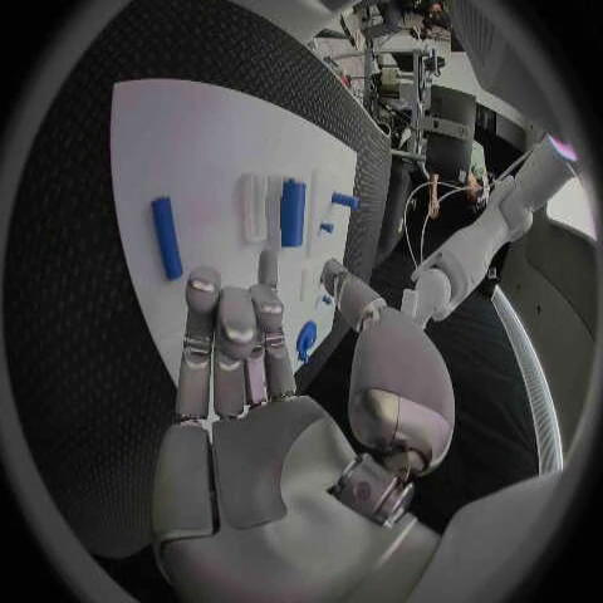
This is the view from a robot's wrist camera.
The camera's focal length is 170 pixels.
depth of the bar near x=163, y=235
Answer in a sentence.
The bar near x=163, y=235 has a depth from the camera of 9.2 centimeters.
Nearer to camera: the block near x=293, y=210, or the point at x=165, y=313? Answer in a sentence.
Between the point at x=165, y=313 and the block near x=293, y=210, the nearer to the camera turns out to be the point at x=165, y=313.
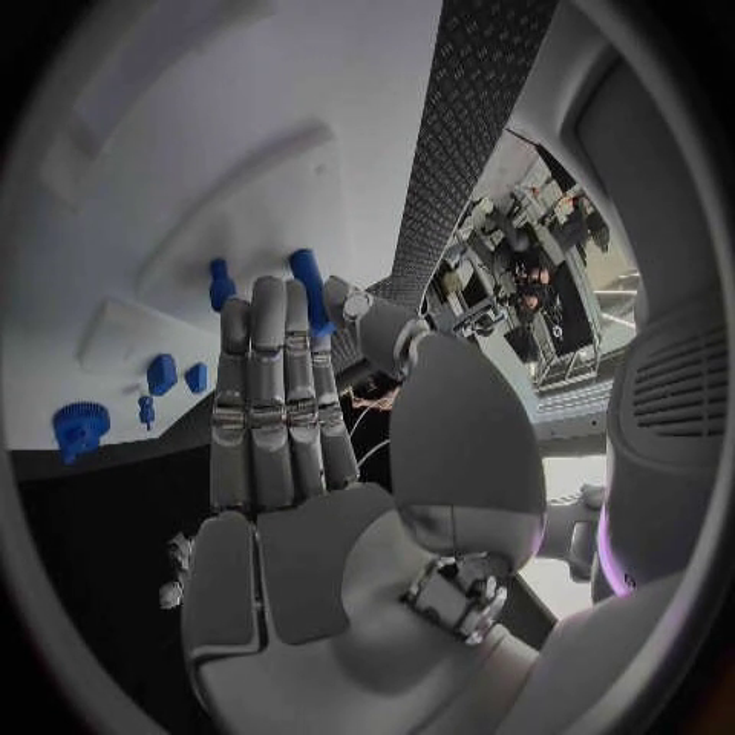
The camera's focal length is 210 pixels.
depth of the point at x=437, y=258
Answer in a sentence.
The point at x=437, y=258 has a depth from the camera of 26.3 centimeters.
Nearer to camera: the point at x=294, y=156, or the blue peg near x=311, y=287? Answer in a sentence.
Between the blue peg near x=311, y=287 and the point at x=294, y=156, the nearer to the camera turns out to be the point at x=294, y=156.
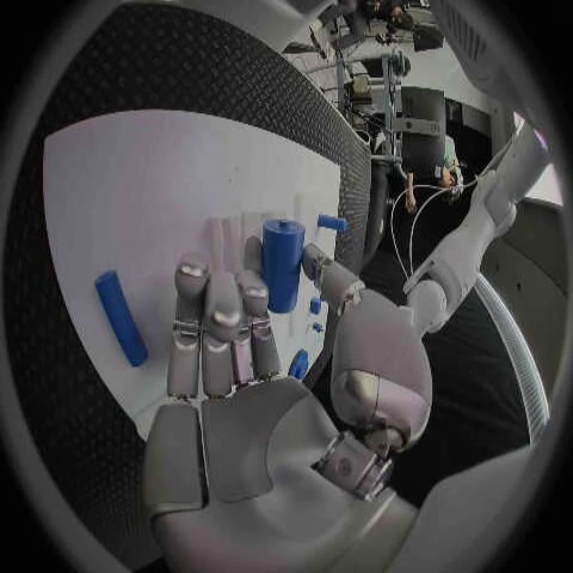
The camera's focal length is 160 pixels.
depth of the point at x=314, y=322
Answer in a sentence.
The point at x=314, y=322 has a depth from the camera of 30.7 centimeters.
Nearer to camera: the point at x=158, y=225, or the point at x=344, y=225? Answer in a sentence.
Between the point at x=344, y=225 and the point at x=158, y=225, the nearer to the camera turns out to be the point at x=158, y=225.
